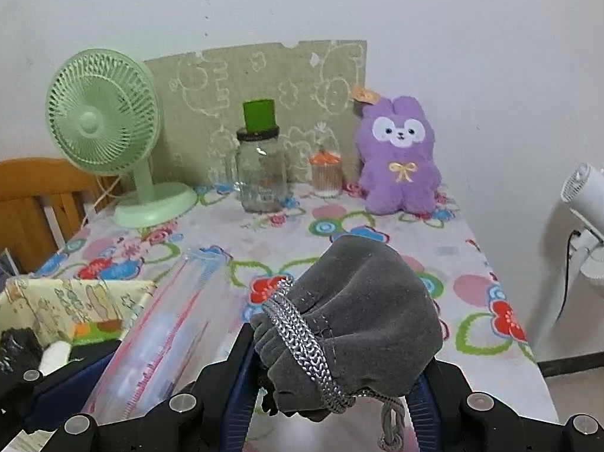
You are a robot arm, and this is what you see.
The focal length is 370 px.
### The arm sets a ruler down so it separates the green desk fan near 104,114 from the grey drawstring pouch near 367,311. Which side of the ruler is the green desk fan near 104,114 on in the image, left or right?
left

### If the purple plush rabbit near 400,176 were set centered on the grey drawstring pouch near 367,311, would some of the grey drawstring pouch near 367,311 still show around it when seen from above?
no

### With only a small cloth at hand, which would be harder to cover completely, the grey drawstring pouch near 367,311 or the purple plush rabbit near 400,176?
the purple plush rabbit

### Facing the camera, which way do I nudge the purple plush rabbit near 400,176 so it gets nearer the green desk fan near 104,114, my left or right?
right

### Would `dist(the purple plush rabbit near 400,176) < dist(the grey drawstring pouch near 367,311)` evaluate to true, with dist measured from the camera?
no

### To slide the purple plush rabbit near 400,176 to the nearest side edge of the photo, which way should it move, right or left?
right

